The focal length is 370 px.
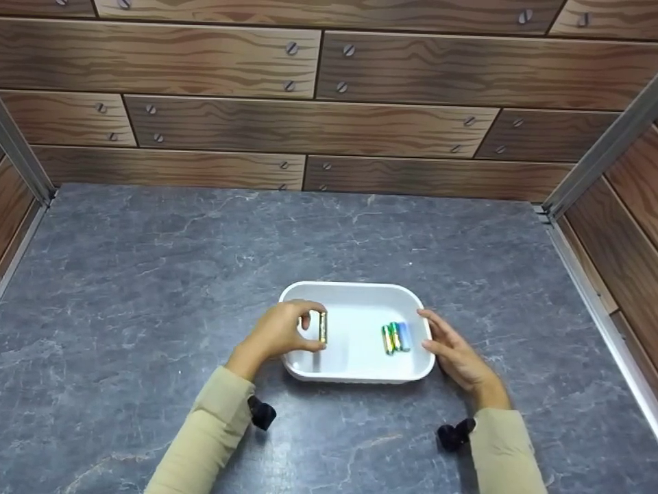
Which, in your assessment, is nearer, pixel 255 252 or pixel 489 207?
pixel 255 252

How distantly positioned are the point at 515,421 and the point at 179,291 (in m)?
0.559

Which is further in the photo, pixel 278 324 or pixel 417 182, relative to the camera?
pixel 417 182

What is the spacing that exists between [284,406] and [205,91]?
21.90 inches

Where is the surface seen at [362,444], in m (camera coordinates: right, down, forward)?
(0.048, 0.296, 0.578)

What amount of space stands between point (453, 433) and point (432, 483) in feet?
0.248

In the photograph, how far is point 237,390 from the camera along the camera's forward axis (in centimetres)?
44.9

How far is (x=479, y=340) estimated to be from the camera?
719mm

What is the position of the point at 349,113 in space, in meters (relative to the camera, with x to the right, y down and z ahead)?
(0.038, -0.254, 0.717)

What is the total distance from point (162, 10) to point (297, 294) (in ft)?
1.653

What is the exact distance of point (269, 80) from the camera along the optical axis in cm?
64.2

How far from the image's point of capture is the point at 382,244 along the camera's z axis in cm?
80.8

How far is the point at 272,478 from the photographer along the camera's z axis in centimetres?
52.6

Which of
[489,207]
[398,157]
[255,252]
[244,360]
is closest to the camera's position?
[244,360]

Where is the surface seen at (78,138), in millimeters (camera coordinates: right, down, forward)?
(-511, -222, 696)

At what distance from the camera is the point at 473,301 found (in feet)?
2.505

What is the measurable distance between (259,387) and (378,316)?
241mm

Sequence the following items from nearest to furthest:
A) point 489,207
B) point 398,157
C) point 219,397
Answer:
point 219,397, point 398,157, point 489,207

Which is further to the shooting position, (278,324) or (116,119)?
(116,119)

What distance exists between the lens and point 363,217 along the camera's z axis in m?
0.846

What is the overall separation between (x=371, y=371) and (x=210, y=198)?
491mm

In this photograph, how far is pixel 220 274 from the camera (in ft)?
2.310

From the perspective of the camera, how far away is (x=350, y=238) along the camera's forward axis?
0.803 metres
